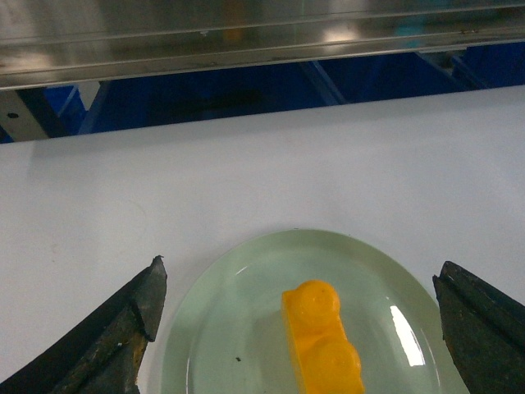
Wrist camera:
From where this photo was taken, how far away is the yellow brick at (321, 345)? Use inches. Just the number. 6.6
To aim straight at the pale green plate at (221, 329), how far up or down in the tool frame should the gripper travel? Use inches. down 4.5
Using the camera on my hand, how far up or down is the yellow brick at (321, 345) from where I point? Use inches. down 3.0
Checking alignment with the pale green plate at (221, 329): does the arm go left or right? left
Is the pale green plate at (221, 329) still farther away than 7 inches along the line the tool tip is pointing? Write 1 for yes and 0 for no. 0
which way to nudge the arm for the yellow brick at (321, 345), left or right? right
